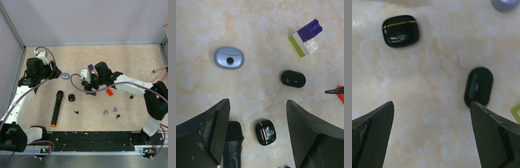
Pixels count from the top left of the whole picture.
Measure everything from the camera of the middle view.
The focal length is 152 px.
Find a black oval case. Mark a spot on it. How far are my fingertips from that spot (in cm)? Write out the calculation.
Where the fingertips would meet: pixel (256, 103), depth ≈ 14.9 cm
Black oval case: pixel (293, 78), depth ≈ 36.2 cm
Ahead = object depth - fingertip depth = 36.2 - 14.9 = 21.3 cm
Right of the fingertips ≈ 8.7 cm
Down from the fingertips ≈ -3.2 cm
Straight-line distance = sqrt(ahead^2 + right^2 + down^2) = sqrt(21.3^2 + 8.7^2 + (-3.2)^2) = 23.2 cm
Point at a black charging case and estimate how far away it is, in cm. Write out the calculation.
Position in the image: (265, 131)
Edge pixels: (262, 120), (269, 144)
Size in pixels = sqrt((269 - 262)^2 + (144 - 120)^2) = 25 px
True size ≈ 5.3 cm
Depth = focal length * true size / size in pixels = 152 * 5.3 / 25 = 32.2 cm
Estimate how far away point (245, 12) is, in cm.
36.2
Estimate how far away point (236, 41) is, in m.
0.347
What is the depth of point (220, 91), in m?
0.326
